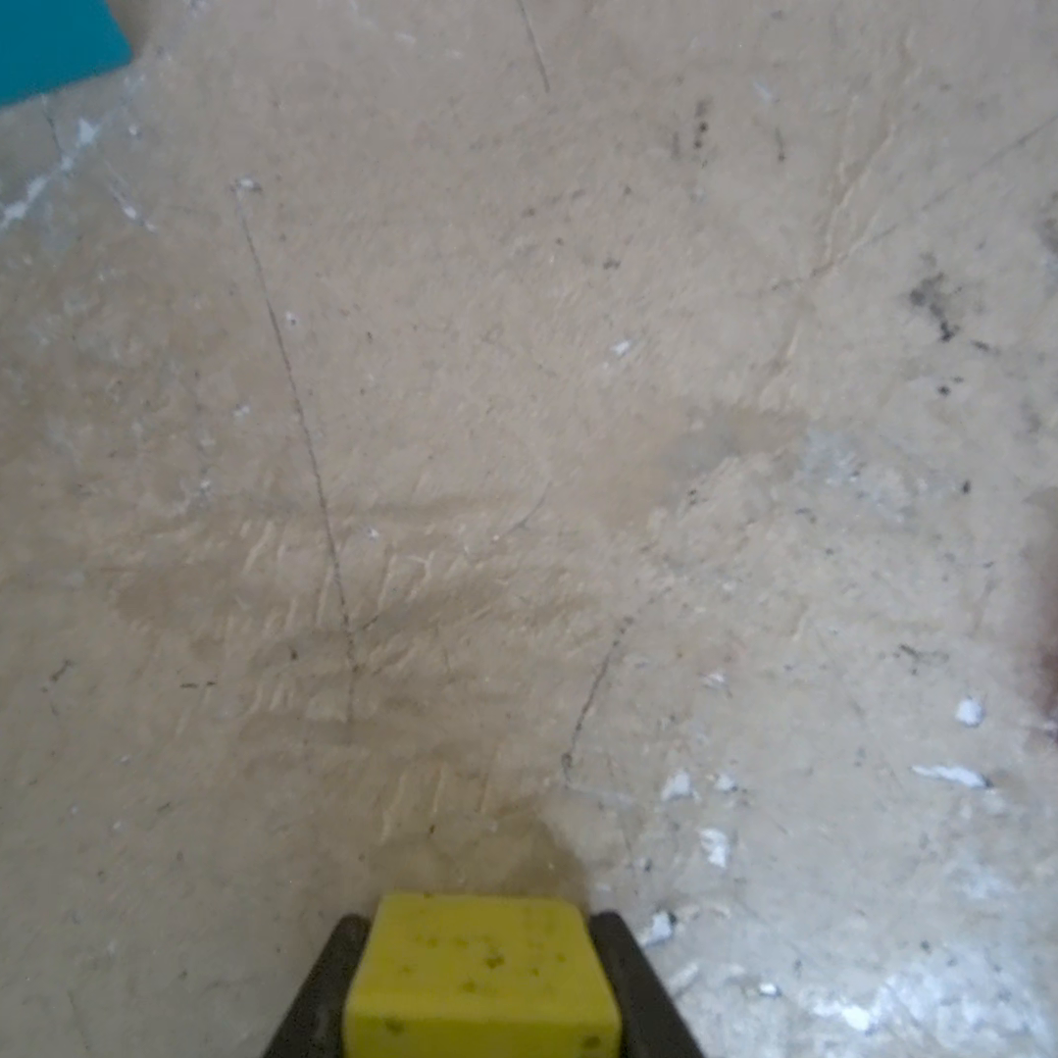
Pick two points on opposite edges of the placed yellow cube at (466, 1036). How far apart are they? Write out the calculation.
Physical size ≈ 2.9 cm
Opposite edges: (343, 1034), (620, 1039)
Apparent size = √((620 - 343)² + (1039 - 1034)²) = 277 px
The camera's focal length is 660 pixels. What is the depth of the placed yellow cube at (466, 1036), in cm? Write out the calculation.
Distance = focal length · physical size / apparent size = 660 · 2.9 / 277 = 6.9 cm
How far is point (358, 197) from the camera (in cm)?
10.4
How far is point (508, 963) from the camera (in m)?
0.079
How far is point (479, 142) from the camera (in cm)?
10.4
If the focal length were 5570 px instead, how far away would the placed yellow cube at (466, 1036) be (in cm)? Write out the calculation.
Distance = focal length · physical size / apparent size = 5570 · 2.9 / 277 = 58.3 cm
